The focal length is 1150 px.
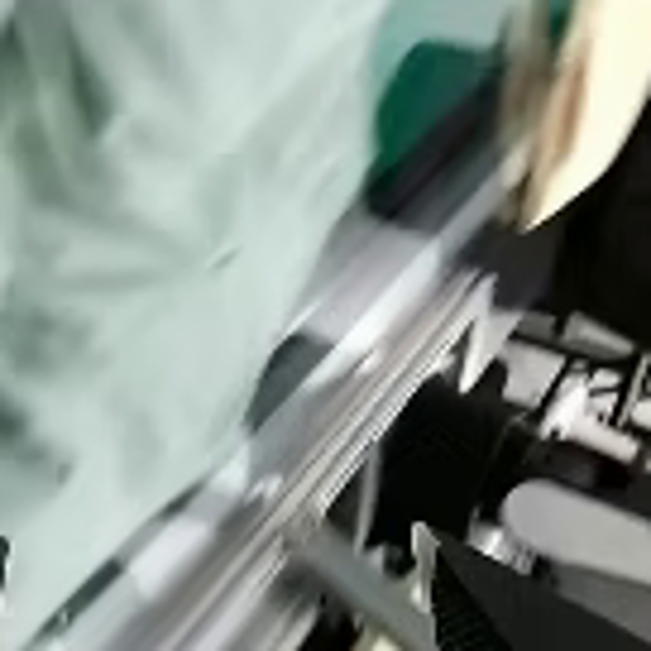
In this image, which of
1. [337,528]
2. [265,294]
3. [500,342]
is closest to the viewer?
[265,294]

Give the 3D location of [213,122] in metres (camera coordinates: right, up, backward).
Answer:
(-0.043, 0.077, -0.438)

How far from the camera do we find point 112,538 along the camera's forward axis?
0.493m

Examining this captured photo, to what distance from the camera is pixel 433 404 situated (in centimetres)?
81.6

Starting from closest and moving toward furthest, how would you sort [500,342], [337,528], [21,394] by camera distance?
[21,394]
[337,528]
[500,342]

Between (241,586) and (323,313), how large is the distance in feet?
0.543

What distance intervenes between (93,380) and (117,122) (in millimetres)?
105

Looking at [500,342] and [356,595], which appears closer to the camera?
[356,595]

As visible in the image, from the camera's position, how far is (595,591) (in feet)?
6.133

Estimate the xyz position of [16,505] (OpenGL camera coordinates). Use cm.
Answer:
(-11.4, -6.7, -41.6)

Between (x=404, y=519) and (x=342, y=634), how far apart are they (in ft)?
0.430

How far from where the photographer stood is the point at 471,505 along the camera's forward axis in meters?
0.792

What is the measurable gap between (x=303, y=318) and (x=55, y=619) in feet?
0.810

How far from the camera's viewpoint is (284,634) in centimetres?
75.8

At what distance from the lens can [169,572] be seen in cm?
57.8

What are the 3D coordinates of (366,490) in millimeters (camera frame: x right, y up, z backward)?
(28, -115, -801)

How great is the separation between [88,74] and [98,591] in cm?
24.6

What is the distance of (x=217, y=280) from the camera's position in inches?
19.59

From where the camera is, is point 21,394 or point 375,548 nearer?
point 21,394

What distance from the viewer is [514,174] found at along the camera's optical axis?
38.65 inches

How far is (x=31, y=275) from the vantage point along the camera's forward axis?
1.232ft

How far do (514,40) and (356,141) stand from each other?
295 mm

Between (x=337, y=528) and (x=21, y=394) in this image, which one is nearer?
(x=21, y=394)
